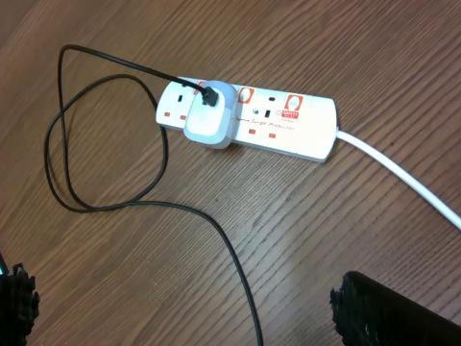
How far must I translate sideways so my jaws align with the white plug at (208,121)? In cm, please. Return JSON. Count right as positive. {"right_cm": 1.8}
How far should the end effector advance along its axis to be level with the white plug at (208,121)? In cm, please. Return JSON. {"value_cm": 24.4}
